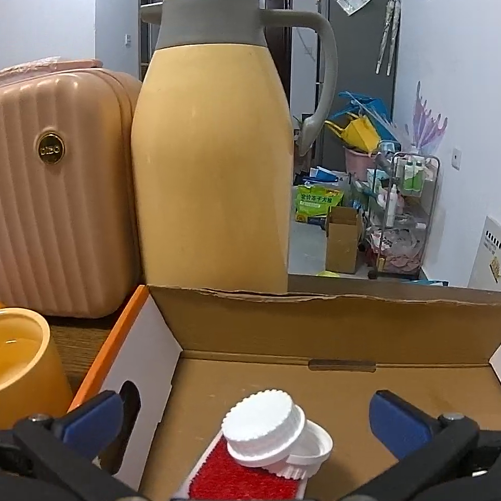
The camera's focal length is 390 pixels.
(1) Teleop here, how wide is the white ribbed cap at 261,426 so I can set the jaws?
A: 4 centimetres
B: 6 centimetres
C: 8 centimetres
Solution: A
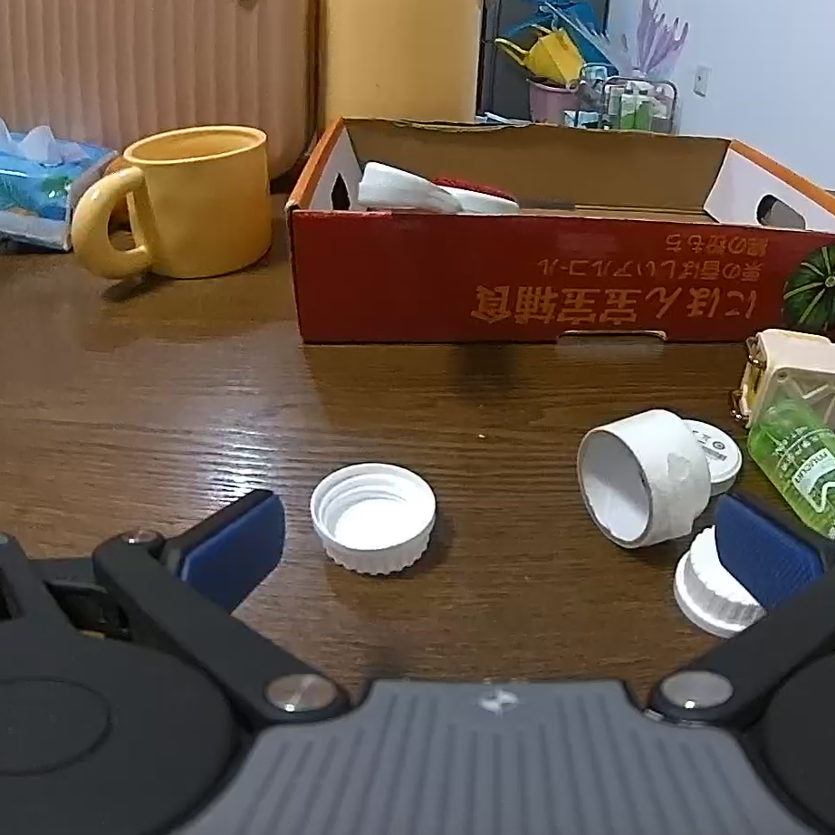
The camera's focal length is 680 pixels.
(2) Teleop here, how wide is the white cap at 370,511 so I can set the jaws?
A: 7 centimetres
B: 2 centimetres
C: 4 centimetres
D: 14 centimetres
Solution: C
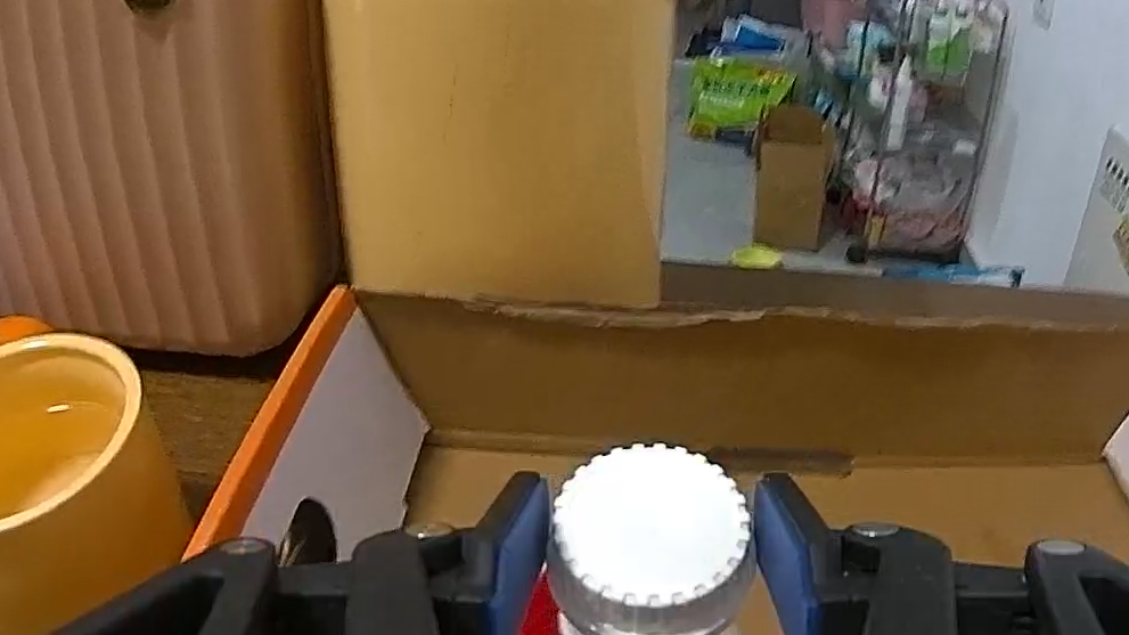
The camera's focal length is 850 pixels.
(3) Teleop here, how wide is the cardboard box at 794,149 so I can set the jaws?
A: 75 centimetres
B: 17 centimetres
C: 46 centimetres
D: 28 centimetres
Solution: B
